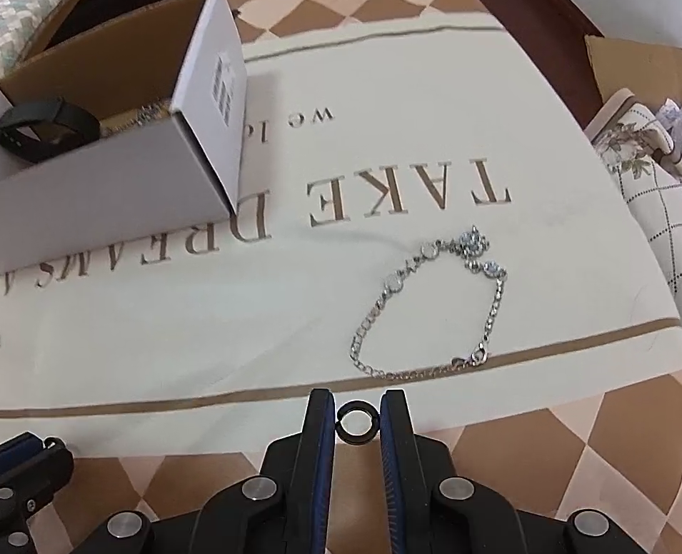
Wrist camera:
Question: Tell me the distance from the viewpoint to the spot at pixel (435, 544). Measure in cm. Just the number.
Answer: 6.3

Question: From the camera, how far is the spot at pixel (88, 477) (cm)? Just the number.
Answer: 16.2

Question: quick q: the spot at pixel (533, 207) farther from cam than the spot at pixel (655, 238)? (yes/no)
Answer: no

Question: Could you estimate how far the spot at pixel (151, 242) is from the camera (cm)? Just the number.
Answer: 21.5

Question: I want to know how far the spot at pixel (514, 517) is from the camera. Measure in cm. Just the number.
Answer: 6.2

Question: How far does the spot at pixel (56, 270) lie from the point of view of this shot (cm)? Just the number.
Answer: 21.9

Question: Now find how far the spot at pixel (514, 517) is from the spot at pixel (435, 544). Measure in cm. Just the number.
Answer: 1.4

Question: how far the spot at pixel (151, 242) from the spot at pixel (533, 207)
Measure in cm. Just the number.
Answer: 19.2

